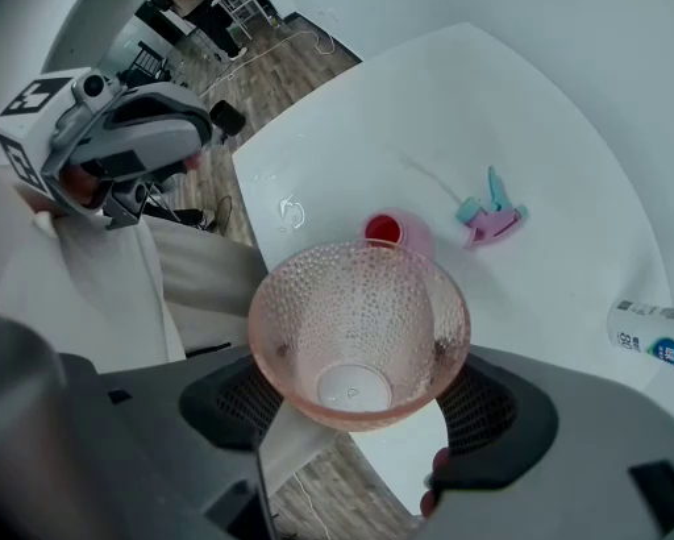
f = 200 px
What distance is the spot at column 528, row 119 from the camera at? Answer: Approximately 16.9 centimetres.
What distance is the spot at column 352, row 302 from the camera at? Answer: Approximately 9.7 centimetres.
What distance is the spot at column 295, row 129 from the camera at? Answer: Approximately 31.7 centimetres.
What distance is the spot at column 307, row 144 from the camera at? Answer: Approximately 30.6 centimetres.
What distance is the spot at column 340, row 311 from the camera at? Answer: Approximately 9.8 centimetres.
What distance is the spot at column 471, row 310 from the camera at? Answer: Approximately 21.7 centimetres.
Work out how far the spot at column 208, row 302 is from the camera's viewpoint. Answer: Depth: 26.9 centimetres.
